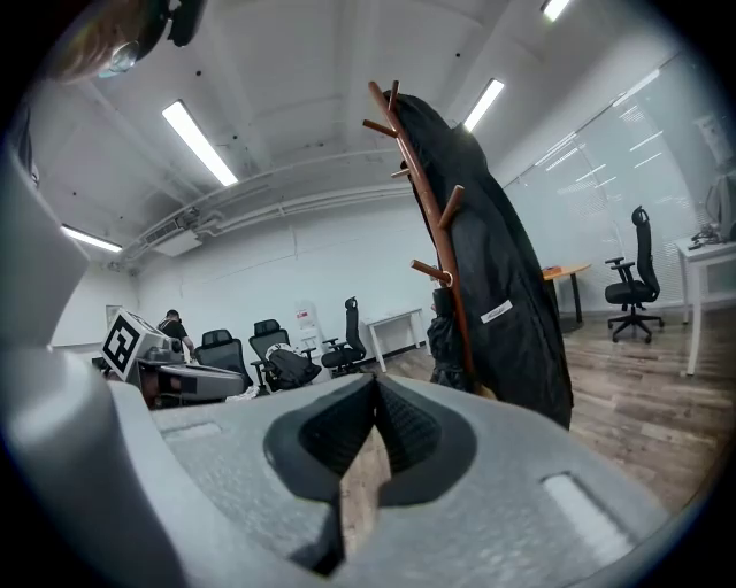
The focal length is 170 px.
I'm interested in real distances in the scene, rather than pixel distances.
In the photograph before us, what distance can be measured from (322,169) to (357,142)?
0.829 m

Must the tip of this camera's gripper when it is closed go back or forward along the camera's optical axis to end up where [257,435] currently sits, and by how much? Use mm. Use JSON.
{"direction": "back", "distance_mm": 69}

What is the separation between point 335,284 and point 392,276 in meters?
1.031

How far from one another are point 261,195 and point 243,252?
43.35 inches

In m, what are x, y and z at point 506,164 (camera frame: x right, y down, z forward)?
(2.484, -2.315, 2.302)

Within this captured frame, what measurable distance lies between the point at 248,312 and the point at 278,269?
3.113 feet

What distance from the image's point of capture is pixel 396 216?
3.278 m

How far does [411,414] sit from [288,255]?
3289mm

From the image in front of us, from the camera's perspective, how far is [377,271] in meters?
3.084

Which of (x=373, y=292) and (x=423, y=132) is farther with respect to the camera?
(x=373, y=292)

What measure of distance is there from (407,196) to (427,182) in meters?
3.530

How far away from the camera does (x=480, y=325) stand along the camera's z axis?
297 mm

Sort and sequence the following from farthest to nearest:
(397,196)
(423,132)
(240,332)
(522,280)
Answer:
(397,196)
(240,332)
(423,132)
(522,280)

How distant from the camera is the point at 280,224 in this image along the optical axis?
2.938 metres

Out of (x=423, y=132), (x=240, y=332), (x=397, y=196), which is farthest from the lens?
(x=397, y=196)

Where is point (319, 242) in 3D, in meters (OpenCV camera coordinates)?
(-0.947, -0.854, 3.007)

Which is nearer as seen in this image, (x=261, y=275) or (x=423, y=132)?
(x=423, y=132)

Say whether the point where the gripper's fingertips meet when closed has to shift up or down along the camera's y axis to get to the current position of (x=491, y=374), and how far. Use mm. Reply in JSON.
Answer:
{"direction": "down", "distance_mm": 120}

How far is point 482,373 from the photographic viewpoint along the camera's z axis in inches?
12.47

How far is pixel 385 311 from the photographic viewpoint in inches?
118.55

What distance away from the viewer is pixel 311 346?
263.8 centimetres

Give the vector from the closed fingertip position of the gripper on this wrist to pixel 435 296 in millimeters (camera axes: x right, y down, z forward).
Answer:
(140, -39, 246)

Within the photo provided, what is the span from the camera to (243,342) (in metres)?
2.606

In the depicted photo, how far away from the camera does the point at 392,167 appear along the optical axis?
9.872 feet

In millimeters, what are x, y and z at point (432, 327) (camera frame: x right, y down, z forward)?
(128, 79, 348)

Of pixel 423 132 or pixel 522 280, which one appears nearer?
pixel 522 280

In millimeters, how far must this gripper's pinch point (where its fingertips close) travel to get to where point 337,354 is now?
2340
